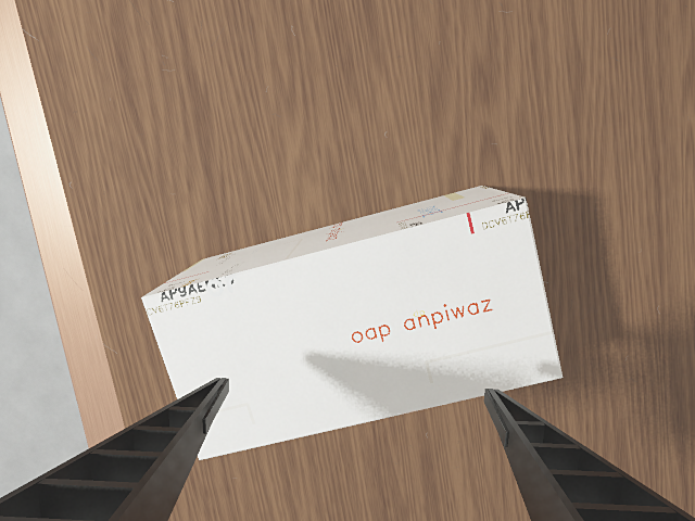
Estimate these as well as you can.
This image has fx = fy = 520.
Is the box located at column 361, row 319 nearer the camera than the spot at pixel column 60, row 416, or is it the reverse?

The box located at column 361, row 319

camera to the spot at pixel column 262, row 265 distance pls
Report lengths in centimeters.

18.7 centimeters

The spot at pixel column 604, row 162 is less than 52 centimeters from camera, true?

Yes

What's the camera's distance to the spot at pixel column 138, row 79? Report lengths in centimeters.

24.3 centimeters

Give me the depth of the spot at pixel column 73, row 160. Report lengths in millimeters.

252 millimeters

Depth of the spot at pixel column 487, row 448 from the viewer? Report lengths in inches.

10.8 inches

